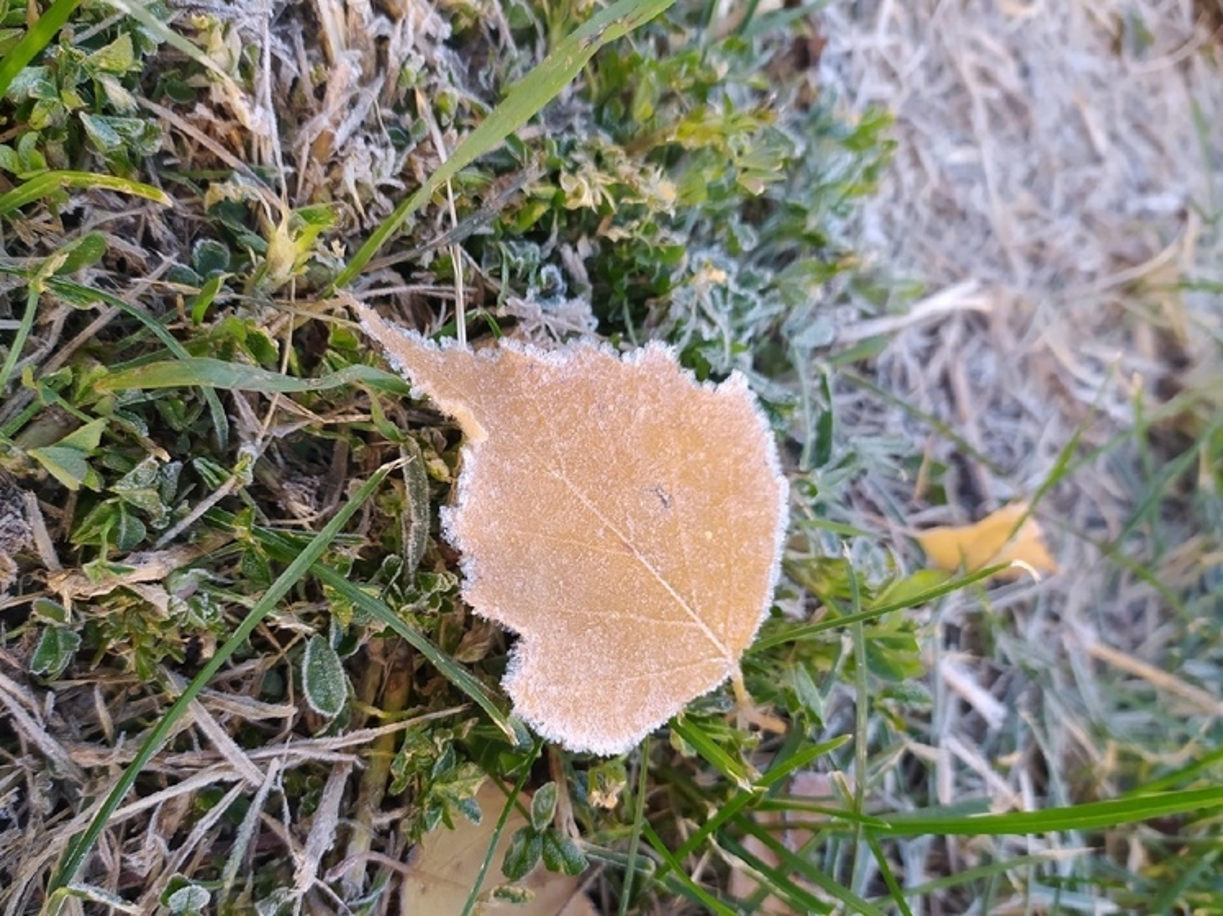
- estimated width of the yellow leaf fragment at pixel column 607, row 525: 4.2 cm
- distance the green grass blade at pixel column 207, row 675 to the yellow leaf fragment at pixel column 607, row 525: 5.1 cm
